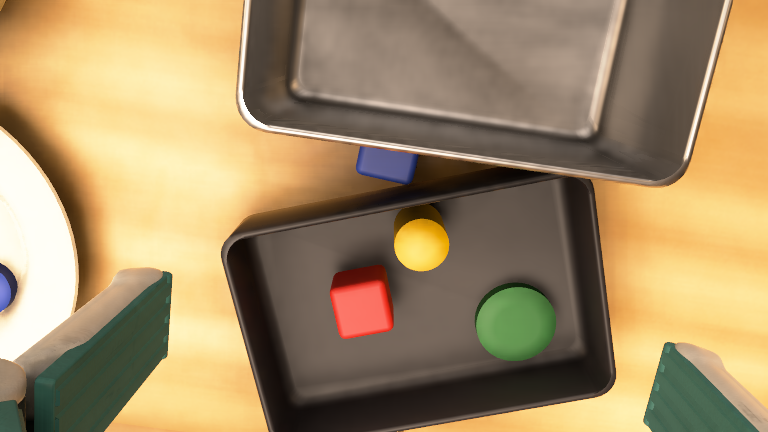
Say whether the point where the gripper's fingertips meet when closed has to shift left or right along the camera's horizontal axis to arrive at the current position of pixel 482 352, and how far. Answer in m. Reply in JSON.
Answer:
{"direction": "right", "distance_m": 0.038}

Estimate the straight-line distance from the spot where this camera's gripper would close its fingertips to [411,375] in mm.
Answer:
143

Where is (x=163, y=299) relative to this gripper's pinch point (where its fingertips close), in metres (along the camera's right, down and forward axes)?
(-0.063, -0.016, -0.006)

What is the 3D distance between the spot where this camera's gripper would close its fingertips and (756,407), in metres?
0.079

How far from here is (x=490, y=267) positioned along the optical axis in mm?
292

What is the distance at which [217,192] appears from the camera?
0.287 meters

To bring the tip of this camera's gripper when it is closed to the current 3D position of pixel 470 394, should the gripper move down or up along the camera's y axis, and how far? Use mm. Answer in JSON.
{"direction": "down", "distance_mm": 44}

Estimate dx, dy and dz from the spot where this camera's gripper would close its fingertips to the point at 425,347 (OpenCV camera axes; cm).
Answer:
(1.2, 2.5, 13.4)

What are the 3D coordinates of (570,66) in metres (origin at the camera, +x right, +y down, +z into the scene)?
(0.078, -0.062, 0.269)

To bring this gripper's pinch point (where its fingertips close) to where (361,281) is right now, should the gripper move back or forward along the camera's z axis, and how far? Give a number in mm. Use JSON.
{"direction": "forward", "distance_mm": 102}

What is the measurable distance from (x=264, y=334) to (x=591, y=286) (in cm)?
14.4

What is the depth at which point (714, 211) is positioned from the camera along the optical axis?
0.945ft

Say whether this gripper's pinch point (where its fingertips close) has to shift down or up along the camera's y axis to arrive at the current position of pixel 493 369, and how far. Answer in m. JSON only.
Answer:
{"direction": "down", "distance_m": 0.036}

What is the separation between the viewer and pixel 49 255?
277mm

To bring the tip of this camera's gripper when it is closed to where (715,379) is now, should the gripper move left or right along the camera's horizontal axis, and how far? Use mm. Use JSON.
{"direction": "right", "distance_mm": 70}

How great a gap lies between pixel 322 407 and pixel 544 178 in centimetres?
14.9

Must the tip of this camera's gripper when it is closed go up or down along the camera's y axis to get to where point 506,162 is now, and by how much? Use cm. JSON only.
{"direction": "up", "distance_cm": 5.3}

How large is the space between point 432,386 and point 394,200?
0.100 m

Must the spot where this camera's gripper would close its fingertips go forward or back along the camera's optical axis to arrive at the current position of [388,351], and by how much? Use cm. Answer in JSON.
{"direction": "forward", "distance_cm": 13.4}

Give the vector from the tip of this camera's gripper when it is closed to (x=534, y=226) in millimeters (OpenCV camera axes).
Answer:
(59, -32, 119)
